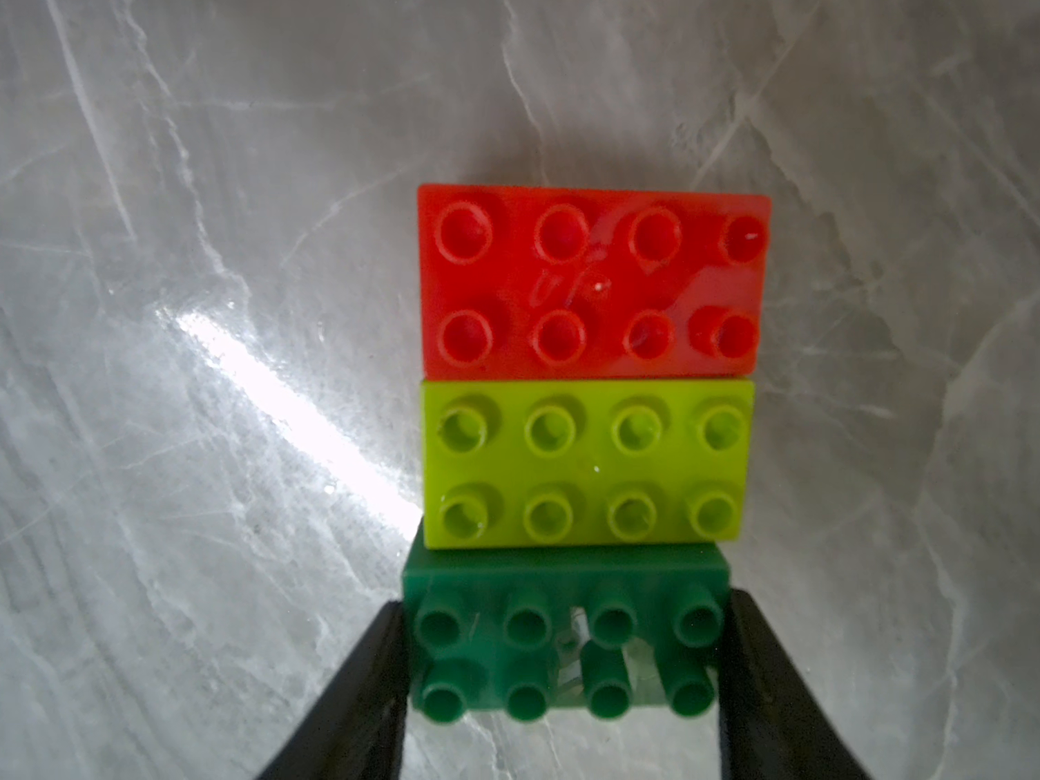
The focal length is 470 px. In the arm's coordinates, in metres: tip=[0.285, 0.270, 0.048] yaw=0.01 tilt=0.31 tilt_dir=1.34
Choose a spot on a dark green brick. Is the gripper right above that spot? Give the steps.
Dark green brick: pixel (564, 577)
Spot straight below the gripper: (533, 629)
Offset right in the picture ≈ 0.005 m
Offset up in the picture ≈ 0.014 m
Picture right, in the arm's axes = (cos(yaw), sin(yaw)) = (cos(0.01), sin(0.01)) = (1.000, 0.010)
Picture up, in the arm's axes = (-sin(yaw), cos(yaw)) = (-0.010, 1.000)
Move = offset right * picture right + offset up * picture up = 0.005 * (1.000, 0.010) + 0.014 * (-0.010, 1.000) = (0.005, 0.014) m
Target = tip + move = (0.285, 0.270) + (0.005, 0.014) = (0.290, 0.284) m
Length of the move = sqrt(0.005^2 + 0.014^2) = 0.015 m
Lined up (within 0.02 m)? 0.015 < 0.02, so yes
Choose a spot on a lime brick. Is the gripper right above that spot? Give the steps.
Lime brick: pixel (586, 465)
Spot straight below the gripper: (533, 629)
Offset right in the picture ≈ 0.009 m
Offset up in the picture ≈ 0.034 m
Picture right, in the arm's axes = (cos(yaw), sin(yaw)) = (cos(0.01), sin(0.01)) = (1.000, 0.010)
Picture up, in the arm's axes = (-sin(yaw), cos(yaw)) = (-0.010, 1.000)
Move = offset right * picture right + offset up * picture up = 0.009 * (1.000, 0.010) + 0.034 * (-0.010, 1.000) = (0.009, 0.034) m
Target = tip + move = (0.285, 0.270) + (0.009, 0.034) = (0.294, 0.304) m
Length of the move = sqrt(0.009^2 + 0.034^2) = 0.035 m
Lined up (within 0.02 m)? 0.035 >= 0.02, so no
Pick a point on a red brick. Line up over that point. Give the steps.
Red brick: pixel (594, 280)
Spot straight below the gripper: (533, 629)
Offset right in the picture ≈ 0.010 m
Offset up in the picture ≈ 0.066 m
Picture right, in the arm's axes = (cos(yaw), sin(yaw)) = (cos(0.01), sin(0.01)) = (1.000, 0.010)
Picture up, in the arm's axes = (-sin(yaw), cos(yaw)) = (-0.010, 1.000)
Move = offset right * picture right + offset up * picture up = 0.010 * (1.000, 0.010) + 0.066 * (-0.010, 1.000) = (0.009, 0.066) m
Target = tip + move = (0.285, 0.270) + (0.009, 0.066) = (0.294, 0.336) m
Length of the move = sqrt(0.009^2 + 0.066^2) = 0.067 m
Lined up to begin with (within 0.02 m)? 0.067 >= 0.02, so no
